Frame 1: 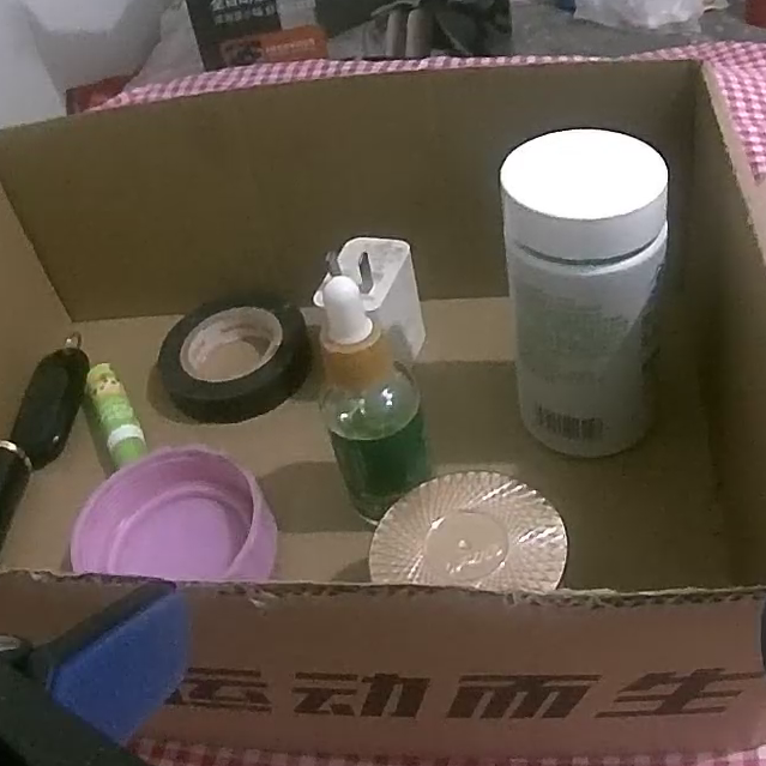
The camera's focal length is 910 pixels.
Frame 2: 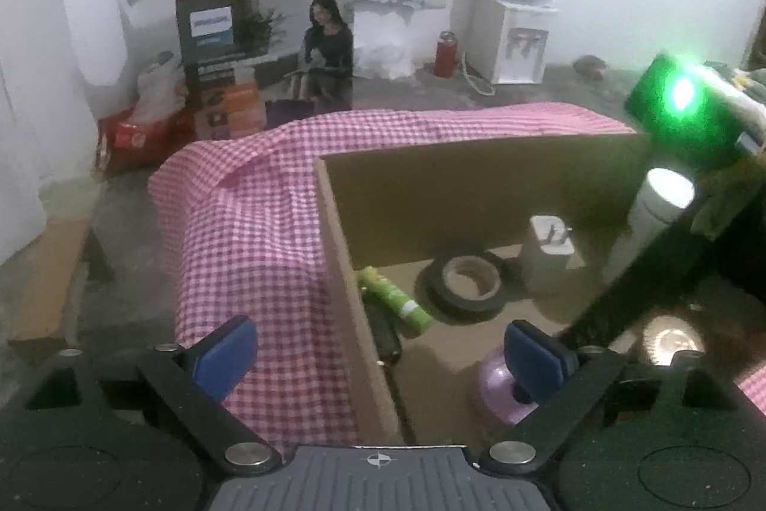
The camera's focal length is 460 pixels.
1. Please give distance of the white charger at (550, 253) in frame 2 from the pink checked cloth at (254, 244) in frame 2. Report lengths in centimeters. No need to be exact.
23 centimetres
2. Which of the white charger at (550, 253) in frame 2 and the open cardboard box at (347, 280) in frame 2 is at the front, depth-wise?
the open cardboard box
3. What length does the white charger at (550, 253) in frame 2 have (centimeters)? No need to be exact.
6 centimetres
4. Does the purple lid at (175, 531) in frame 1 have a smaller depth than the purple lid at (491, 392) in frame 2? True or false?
false
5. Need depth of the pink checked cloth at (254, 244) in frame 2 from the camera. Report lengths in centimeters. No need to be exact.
36 centimetres
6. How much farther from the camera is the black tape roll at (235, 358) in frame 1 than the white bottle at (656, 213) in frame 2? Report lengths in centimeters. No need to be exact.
9 centimetres
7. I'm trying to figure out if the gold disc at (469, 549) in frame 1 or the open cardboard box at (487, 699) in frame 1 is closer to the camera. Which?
the open cardboard box
